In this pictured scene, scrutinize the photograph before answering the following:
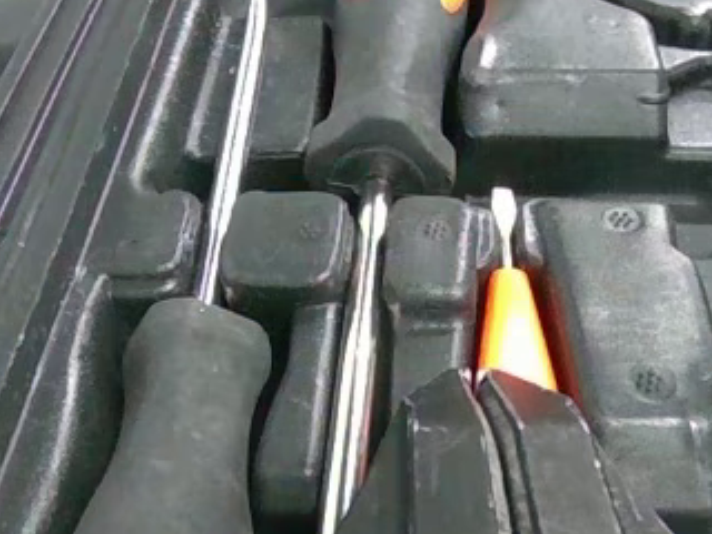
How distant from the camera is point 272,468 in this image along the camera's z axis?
102 mm

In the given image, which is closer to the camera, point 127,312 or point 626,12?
point 127,312

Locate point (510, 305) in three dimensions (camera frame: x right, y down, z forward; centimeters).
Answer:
(2.1, 0.5, 11.6)

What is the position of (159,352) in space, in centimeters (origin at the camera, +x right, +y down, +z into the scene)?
(-2.4, 1.1, 11.0)

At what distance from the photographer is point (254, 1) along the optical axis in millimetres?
172

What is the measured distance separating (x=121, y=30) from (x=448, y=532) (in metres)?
0.119

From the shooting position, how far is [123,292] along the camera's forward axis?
0.120 meters

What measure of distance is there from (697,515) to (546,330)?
31mm

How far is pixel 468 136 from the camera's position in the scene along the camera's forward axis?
0.146 meters

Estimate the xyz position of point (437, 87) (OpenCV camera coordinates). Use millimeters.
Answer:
(14, -30, 150)

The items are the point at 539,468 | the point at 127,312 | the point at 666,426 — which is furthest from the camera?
the point at 127,312

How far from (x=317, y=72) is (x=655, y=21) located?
2.61 inches

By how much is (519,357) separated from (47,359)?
0.058 metres

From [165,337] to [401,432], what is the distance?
0.040m

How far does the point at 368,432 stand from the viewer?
106 millimetres

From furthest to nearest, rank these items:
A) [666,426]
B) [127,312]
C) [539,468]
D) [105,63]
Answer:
1. [105,63]
2. [127,312]
3. [666,426]
4. [539,468]

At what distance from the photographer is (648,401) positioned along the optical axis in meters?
0.102

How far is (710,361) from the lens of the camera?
10.5 centimetres

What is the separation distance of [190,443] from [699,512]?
0.058 m

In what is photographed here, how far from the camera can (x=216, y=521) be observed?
0.307 ft

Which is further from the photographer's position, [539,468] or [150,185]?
[150,185]

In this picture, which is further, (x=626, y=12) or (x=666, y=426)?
(x=626, y=12)

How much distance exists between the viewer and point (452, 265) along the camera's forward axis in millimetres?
119
